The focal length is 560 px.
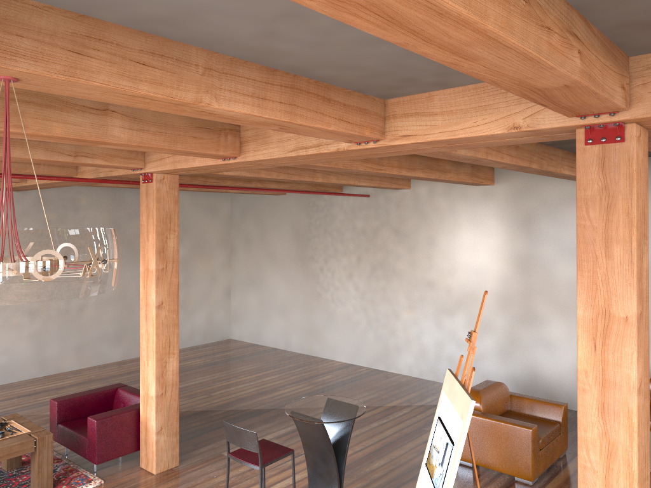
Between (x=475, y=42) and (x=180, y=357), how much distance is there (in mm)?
10089

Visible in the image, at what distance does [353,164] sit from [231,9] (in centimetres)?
377

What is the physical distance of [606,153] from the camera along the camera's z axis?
116 inches

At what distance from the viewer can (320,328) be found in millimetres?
10726

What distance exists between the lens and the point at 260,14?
221 cm

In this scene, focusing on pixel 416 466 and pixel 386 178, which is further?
pixel 386 178

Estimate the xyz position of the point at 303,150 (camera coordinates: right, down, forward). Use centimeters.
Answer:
(-17, -50, 424)

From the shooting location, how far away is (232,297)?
12409 mm

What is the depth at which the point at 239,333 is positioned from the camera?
1225 centimetres

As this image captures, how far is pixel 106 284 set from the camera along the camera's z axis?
2090 mm

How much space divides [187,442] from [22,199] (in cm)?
516

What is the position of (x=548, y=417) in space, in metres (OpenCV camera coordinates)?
(2.46, 2.20, 6.20)

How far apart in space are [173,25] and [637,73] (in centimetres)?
220

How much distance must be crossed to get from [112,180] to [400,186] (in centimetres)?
459

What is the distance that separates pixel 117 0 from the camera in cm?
207

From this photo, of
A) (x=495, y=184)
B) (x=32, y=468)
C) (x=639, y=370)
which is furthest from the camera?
(x=495, y=184)

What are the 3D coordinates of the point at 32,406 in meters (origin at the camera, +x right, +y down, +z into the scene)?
(-4.09, 2.64, 7.87)

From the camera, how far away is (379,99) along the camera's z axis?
3.70 meters

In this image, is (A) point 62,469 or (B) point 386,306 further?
(B) point 386,306

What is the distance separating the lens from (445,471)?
3323 millimetres

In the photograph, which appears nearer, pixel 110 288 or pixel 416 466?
pixel 110 288

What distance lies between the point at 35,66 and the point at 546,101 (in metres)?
2.13

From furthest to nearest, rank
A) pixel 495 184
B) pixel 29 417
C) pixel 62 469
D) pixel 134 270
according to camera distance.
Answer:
pixel 134 270, pixel 495 184, pixel 29 417, pixel 62 469
